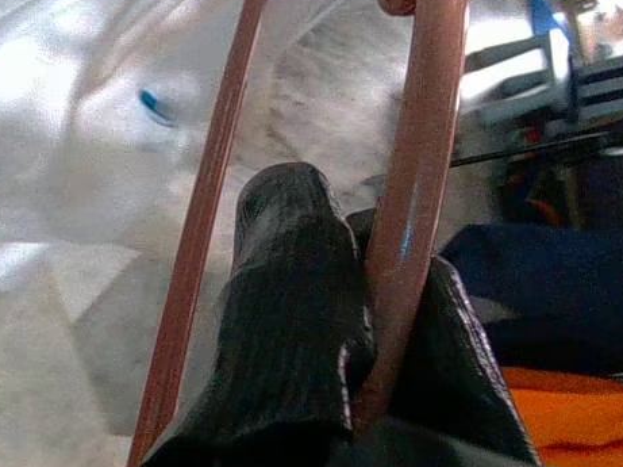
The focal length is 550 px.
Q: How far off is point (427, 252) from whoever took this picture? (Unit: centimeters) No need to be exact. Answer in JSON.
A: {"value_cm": 7}
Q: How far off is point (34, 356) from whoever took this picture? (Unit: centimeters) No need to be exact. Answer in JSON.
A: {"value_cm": 79}
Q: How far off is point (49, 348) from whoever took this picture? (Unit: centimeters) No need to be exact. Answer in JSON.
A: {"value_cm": 81}
